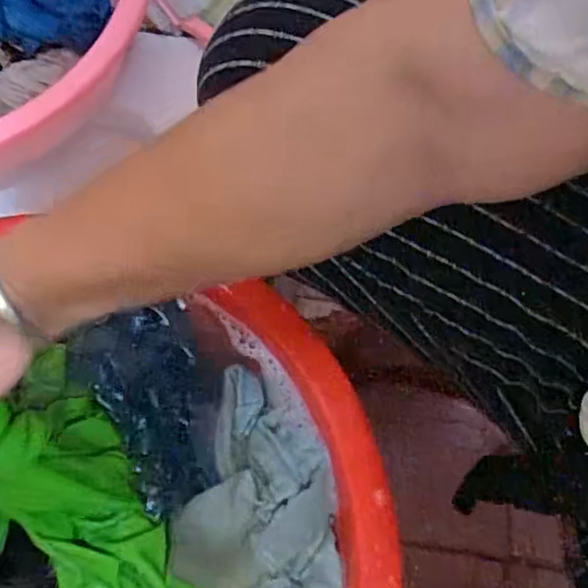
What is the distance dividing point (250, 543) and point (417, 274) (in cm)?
19.1

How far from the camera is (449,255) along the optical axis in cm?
32.5

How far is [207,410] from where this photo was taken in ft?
1.364

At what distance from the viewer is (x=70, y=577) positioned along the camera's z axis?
1.201 ft

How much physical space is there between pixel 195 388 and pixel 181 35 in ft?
1.263

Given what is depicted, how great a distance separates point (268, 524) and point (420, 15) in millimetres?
290

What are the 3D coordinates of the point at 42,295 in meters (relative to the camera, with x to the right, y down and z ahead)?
(-0.111, 0.000, 0.284)

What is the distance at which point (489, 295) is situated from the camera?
13.05 inches

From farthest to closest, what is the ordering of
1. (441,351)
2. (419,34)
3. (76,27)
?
1. (76,27)
2. (441,351)
3. (419,34)

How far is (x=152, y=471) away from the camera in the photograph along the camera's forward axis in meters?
0.408

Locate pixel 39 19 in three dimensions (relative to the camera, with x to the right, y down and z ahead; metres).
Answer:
(-0.217, -0.235, 0.529)

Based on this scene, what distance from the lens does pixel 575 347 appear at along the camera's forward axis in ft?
1.101

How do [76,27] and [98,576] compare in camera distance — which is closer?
[98,576]

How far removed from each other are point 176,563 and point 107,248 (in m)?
0.212

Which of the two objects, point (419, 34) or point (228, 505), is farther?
point (228, 505)

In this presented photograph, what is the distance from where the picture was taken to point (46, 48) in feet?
1.808

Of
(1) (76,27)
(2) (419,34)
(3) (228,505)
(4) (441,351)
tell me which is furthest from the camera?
(1) (76,27)

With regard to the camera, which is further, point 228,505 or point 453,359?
point 228,505

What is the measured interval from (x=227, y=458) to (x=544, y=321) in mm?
207

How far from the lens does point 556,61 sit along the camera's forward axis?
0.623 ft

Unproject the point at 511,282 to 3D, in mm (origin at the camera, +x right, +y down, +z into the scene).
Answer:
(110, -7, 328)

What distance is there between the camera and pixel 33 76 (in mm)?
562

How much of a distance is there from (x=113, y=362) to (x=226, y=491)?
10.9 centimetres
